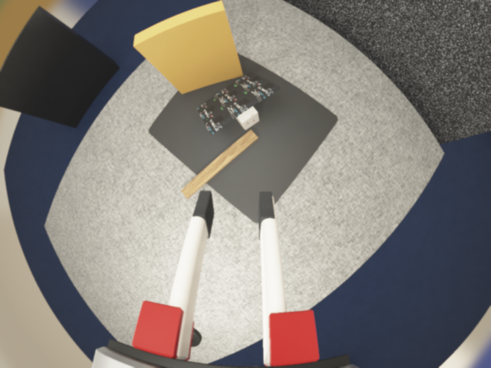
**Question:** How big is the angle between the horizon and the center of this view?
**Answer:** Approx. 83 degrees.

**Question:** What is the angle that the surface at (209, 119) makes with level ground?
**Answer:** Approx. 36 degrees.

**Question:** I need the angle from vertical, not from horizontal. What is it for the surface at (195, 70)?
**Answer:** Approx. 0 degrees.

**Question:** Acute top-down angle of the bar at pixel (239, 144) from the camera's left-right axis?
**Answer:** Approx. 40 degrees.

